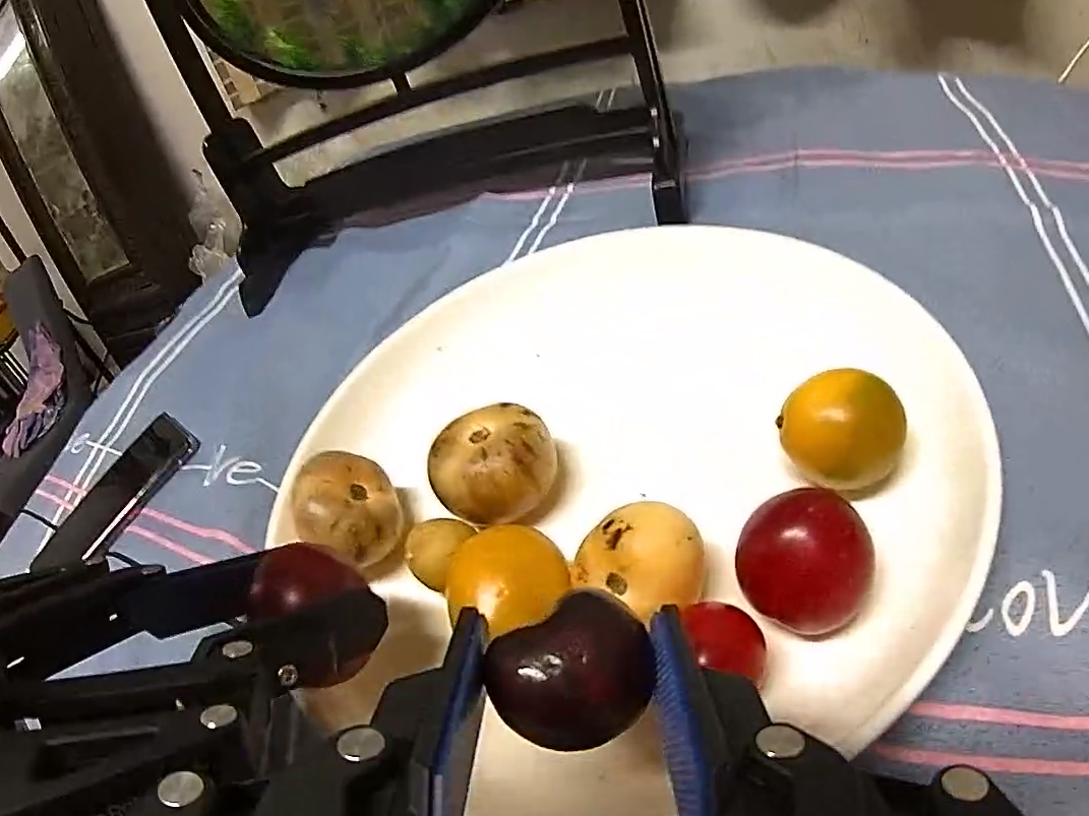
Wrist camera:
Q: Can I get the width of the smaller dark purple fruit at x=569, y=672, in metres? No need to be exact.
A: Roughly 0.03 m.
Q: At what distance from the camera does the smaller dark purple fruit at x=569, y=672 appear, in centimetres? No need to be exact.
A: I'd say 10 cm.
